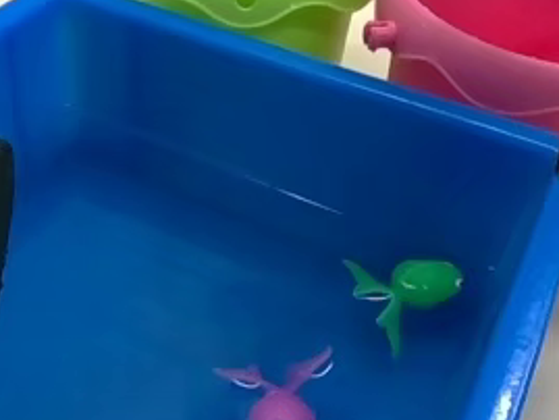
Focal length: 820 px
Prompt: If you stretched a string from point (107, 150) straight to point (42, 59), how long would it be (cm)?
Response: 4.6 cm

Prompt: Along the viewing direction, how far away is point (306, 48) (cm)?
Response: 32.5 cm

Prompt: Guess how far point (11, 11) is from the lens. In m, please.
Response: 0.287 m

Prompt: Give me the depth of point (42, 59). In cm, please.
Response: 30.4 cm

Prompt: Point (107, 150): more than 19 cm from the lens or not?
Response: yes

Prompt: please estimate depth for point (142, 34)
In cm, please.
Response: 29.9 cm

